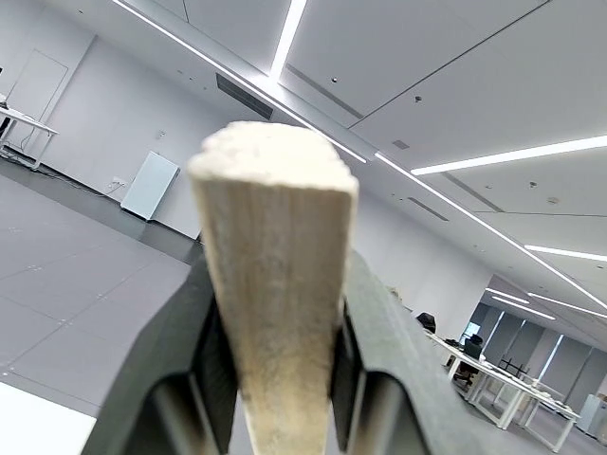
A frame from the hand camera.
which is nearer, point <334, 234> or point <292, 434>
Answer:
The closer one is point <334, 234>.
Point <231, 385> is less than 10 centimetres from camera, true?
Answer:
Yes
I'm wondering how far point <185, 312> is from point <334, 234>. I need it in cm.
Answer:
Somewhere around 3.6 centimetres.
